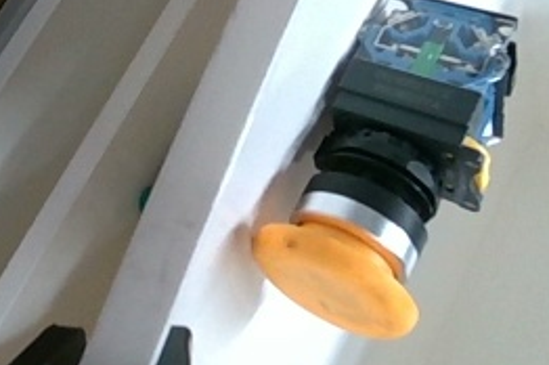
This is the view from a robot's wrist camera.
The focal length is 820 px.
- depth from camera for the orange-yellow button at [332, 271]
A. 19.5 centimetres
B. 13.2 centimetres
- A
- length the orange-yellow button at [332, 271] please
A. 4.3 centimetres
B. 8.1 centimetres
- A
